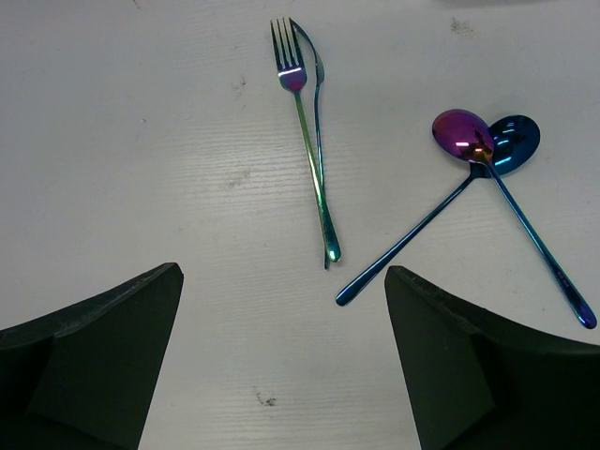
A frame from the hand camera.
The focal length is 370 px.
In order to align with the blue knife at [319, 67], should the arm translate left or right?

right

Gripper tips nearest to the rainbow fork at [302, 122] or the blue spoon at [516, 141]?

rainbow fork

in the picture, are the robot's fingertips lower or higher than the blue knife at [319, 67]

lower

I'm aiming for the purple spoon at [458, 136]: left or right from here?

right

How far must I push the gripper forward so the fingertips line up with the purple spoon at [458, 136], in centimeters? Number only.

16.1

